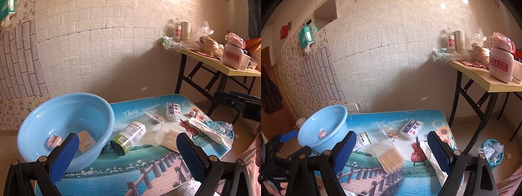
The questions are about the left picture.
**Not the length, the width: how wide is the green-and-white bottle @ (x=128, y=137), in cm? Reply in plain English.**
It's about 4.3 cm across.

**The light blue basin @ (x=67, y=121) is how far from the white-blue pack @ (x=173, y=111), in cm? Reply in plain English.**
It's about 34.9 cm.

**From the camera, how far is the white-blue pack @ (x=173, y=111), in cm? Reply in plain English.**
The camera is 36.4 cm from the white-blue pack @ (x=173, y=111).

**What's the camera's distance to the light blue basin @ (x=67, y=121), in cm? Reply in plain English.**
About 33.6 cm from the camera.

